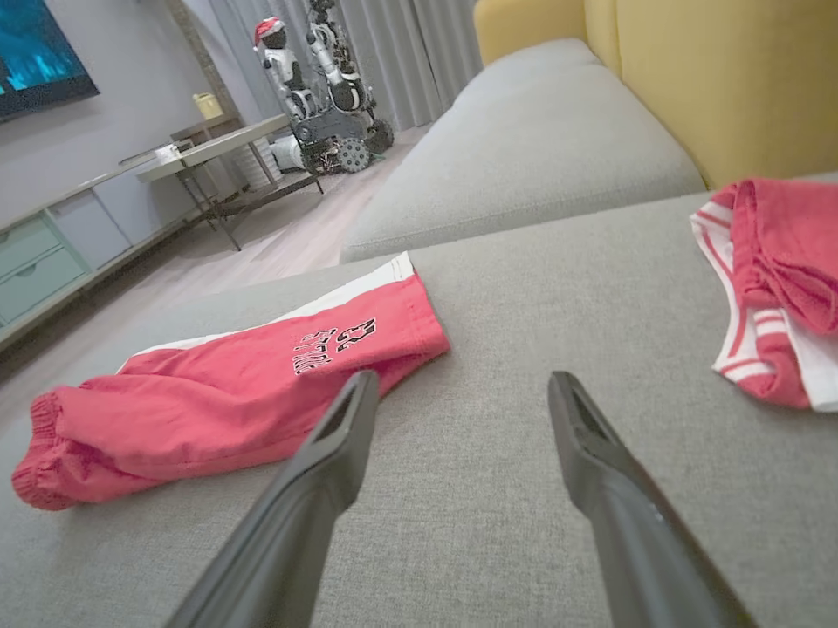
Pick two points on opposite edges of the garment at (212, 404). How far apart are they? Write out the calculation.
Real size ≈ 28.1 cm
Endpoints: (12, 480), (436, 321)
Size in pixels = √((436 - 12)² + (480 - 321)²) = 453 px
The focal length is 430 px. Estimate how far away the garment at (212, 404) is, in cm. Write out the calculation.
Depth = focal length × real size / size in pixels = 430 × 28.1 / 453 = 26.7 cm
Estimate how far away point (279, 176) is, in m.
3.324
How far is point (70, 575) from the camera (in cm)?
25.2
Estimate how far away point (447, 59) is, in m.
3.180
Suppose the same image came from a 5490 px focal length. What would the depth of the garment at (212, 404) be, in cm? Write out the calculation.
Depth = focal length × real size / size in pixels = 5490 × 28.1 / 453 = 340.5 cm
